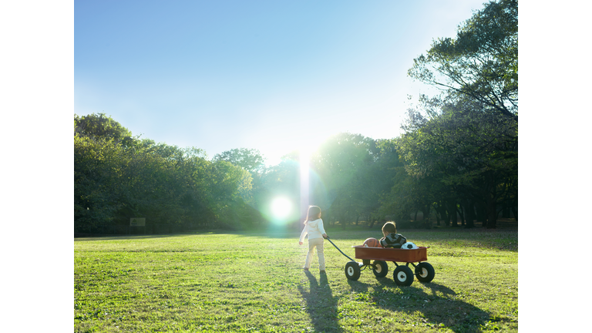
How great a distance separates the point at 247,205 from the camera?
161 ft

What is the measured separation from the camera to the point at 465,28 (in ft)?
64.8

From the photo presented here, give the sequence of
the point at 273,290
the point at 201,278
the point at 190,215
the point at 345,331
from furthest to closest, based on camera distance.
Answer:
the point at 190,215
the point at 201,278
the point at 273,290
the point at 345,331

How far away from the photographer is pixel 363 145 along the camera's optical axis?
4816 centimetres

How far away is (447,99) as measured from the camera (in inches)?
832

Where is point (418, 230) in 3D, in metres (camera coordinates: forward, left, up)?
(32.16, -11.39, -6.00)

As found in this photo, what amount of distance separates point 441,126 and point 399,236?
1566cm

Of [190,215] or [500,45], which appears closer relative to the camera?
[500,45]

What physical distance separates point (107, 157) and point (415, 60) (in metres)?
28.6

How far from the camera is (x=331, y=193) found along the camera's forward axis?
1583 inches

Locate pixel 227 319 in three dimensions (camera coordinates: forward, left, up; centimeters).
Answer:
(486, 97, -216)

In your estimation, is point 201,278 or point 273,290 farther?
point 201,278

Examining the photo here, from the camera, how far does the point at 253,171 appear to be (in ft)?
229

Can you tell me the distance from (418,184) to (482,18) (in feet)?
52.1

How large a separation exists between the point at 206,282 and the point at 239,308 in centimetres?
224

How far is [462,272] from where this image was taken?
8375mm

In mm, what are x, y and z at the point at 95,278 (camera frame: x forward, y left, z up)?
(7898, 4600, -2569)

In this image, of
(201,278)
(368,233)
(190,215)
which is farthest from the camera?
(190,215)

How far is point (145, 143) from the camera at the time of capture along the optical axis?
52250 mm

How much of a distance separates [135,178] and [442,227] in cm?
3320

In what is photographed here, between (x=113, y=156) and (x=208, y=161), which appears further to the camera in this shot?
(x=208, y=161)

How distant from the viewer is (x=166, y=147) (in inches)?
2172

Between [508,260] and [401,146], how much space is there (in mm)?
17157
